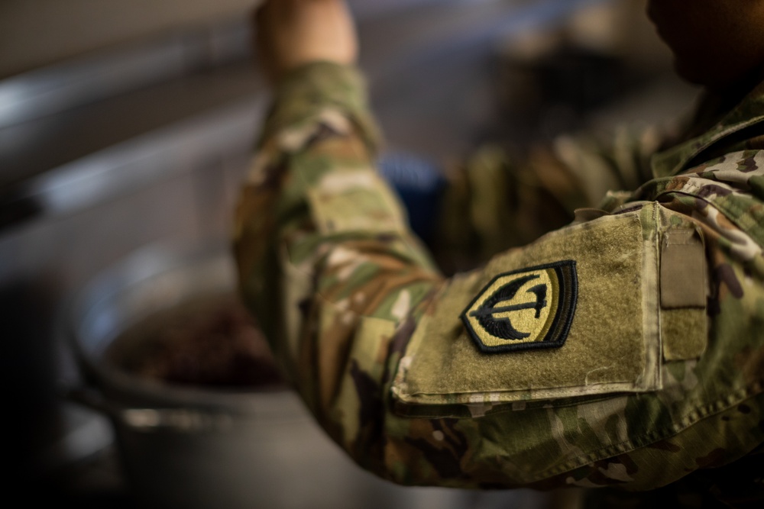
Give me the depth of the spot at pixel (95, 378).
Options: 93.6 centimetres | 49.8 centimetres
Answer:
93.6 centimetres
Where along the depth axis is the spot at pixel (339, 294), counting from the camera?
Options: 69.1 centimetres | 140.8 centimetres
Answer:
69.1 centimetres
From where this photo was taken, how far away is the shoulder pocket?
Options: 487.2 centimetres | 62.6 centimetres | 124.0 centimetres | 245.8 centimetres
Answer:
62.6 centimetres
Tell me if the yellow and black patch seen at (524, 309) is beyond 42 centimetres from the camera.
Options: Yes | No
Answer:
Yes
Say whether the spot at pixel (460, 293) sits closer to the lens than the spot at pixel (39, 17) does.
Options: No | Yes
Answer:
Yes
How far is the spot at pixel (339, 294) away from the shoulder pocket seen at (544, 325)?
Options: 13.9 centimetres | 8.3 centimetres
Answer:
13.9 centimetres
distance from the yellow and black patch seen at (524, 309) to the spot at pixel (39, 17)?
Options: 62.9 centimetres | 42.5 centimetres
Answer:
42.5 centimetres
